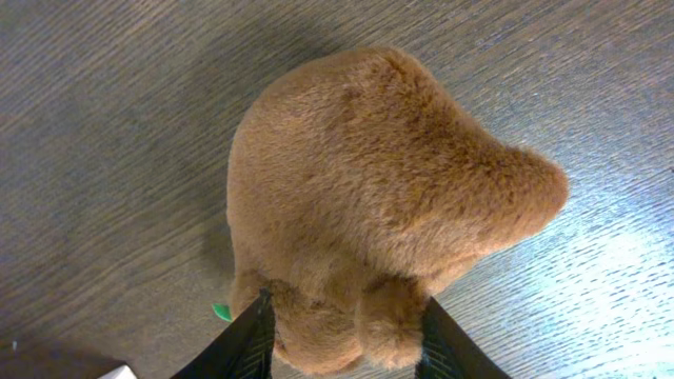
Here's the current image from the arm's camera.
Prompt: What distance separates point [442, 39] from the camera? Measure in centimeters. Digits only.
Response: 15.0

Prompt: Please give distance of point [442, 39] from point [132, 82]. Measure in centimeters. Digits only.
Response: 14.9

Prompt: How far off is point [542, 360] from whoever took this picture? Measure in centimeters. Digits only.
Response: 17.1

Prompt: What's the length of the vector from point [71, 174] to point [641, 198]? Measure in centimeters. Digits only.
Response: 28.0

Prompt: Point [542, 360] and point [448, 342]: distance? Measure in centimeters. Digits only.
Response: 14.5

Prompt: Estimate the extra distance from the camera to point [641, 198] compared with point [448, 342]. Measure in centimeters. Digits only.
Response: 8.5

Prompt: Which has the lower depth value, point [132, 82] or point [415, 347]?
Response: point [415, 347]

